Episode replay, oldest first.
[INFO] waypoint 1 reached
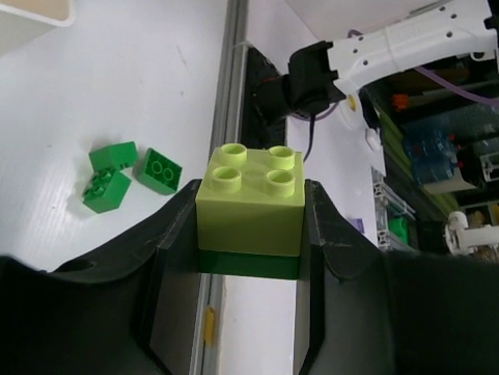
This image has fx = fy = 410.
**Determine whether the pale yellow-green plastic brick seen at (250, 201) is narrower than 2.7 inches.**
Yep

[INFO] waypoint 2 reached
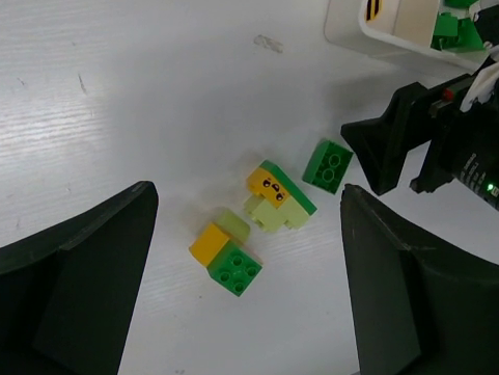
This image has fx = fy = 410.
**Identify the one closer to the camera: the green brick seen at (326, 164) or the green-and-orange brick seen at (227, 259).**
The green-and-orange brick

